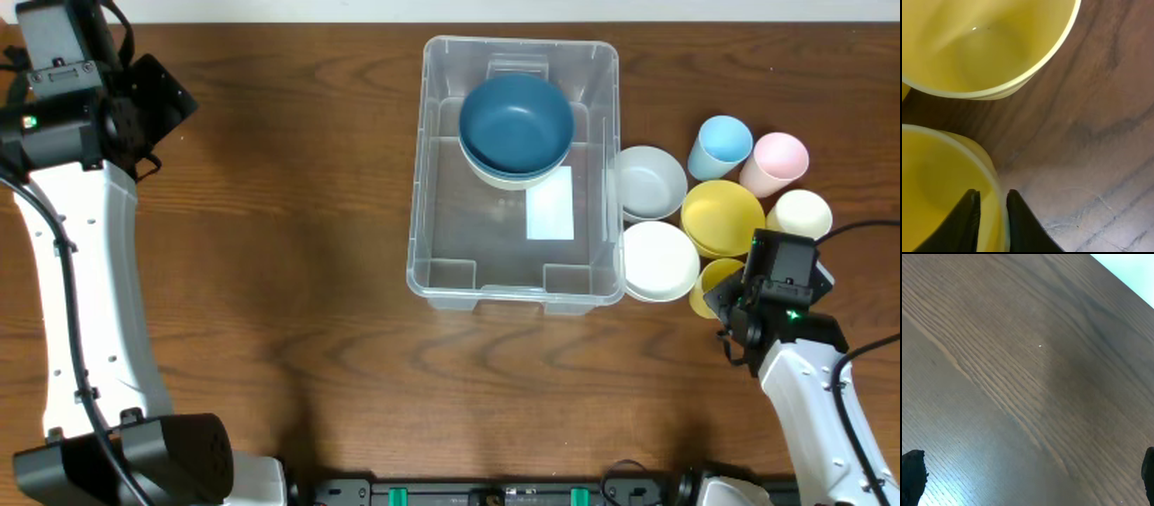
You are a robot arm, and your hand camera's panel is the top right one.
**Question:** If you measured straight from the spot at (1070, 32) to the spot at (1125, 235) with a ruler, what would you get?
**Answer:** Roughly 13.7 cm

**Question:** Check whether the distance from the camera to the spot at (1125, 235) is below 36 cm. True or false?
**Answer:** True

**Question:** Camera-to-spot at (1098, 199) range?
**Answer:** Roughly 15.7 cm

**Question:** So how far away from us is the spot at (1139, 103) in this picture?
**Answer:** Roughly 15.9 cm

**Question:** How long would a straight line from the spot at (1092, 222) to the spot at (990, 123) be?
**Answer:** Roughly 9.3 cm

